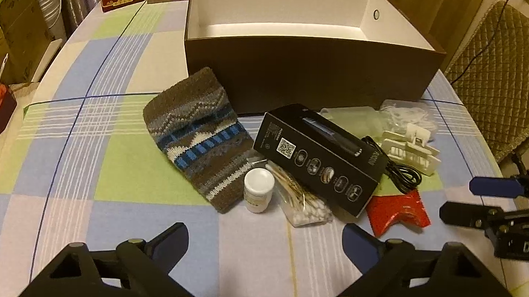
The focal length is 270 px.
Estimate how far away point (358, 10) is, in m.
0.481
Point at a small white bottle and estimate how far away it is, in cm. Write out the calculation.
Location: (258, 189)
Edge pixels: (244, 190), (273, 190)
Size in the image = 273 - 244 = 29 px
Actual size: about 2.7 cm
Distance = focal length * actual size / size in the image = 270 * 2.7 / 29 = 25.1 cm
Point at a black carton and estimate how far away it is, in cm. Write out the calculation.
Location: (321, 159)
Edge pixels: (262, 121), (375, 188)
Size in the image = sqrt((375 - 262)^2 + (188 - 121)^2) = 131 px
Actual size: about 12.9 cm
Distance = focal length * actual size / size in the image = 270 * 12.9 / 131 = 26.6 cm
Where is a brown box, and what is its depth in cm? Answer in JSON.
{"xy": [309, 71], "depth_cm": 30.3}
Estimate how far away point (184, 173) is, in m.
0.273
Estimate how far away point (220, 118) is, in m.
0.292
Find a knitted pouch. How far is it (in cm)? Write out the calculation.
Location: (200, 137)
Edge pixels: (170, 86), (242, 197)
Size in the image = sqrt((242 - 170)^2 + (197 - 86)^2) = 132 px
Actual size: about 13.8 cm
Distance = focal length * actual size / size in the image = 270 * 13.8 / 132 = 28.2 cm
